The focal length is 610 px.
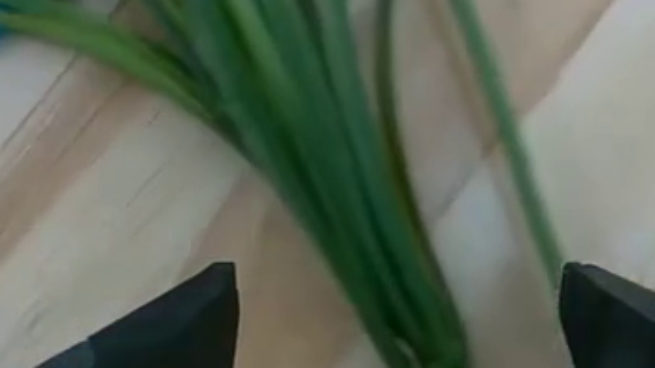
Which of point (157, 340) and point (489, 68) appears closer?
point (157, 340)

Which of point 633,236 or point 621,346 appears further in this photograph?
point 633,236

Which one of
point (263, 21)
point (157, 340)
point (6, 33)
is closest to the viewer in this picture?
point (157, 340)

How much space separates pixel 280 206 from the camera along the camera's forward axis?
0.128m

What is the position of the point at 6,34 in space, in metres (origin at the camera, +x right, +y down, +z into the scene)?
(-0.068, -0.032, 0.131)

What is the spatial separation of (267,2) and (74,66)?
48 mm

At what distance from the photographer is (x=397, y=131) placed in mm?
127

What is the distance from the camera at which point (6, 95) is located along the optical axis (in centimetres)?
13.1

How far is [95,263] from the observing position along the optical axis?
0.420 ft

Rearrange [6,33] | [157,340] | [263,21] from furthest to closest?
[6,33], [263,21], [157,340]

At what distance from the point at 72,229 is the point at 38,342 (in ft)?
0.079

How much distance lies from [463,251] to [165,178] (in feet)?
0.209

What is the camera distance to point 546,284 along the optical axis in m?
0.125

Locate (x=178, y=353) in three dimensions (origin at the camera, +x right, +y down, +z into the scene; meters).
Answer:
(-0.019, 0.021, 0.077)

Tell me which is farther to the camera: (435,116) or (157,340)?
(435,116)

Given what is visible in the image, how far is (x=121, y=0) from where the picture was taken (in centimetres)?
13.1

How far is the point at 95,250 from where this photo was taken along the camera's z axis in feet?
0.421

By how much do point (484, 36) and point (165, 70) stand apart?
0.067 meters

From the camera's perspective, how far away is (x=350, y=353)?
0.411ft

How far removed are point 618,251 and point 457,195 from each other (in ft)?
0.116

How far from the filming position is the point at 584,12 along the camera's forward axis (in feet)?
0.419

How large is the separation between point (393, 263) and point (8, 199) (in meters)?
0.081

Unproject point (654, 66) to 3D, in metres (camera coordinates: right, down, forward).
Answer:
(0.069, -0.025, 0.127)
